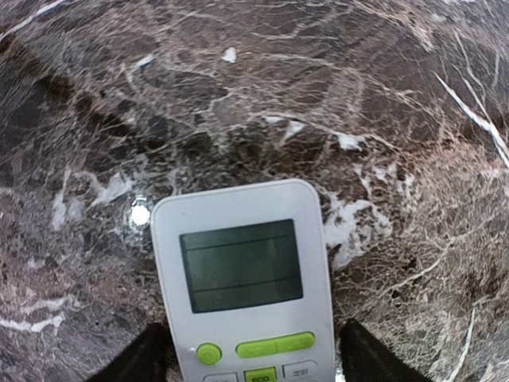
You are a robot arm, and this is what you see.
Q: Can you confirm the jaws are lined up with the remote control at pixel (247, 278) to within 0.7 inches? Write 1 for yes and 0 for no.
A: 0
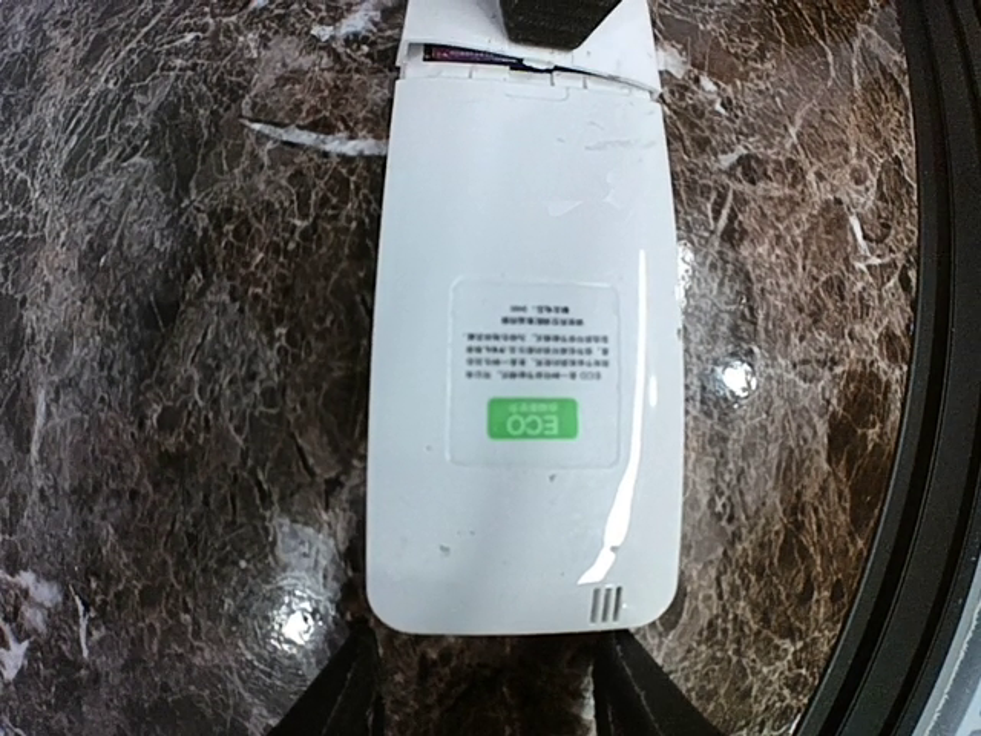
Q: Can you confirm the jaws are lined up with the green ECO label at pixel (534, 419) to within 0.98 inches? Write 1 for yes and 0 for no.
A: 0
